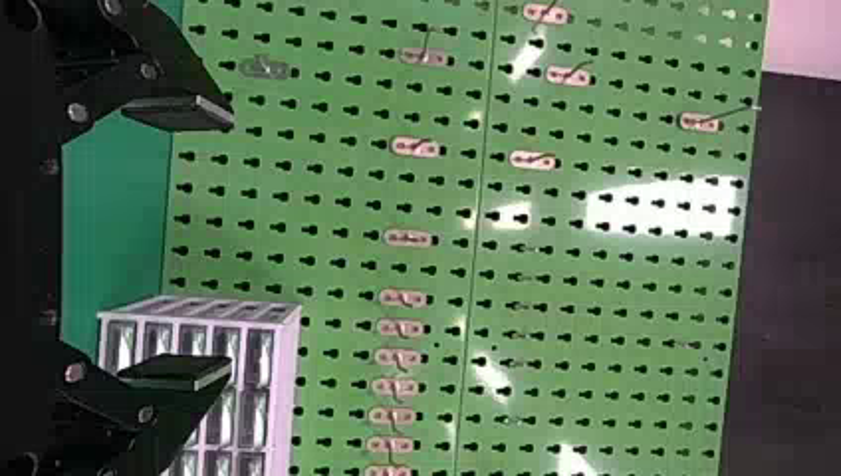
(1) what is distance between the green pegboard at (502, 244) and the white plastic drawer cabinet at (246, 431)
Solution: ~465 millimetres
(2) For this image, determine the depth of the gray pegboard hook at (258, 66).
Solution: ~664 millimetres
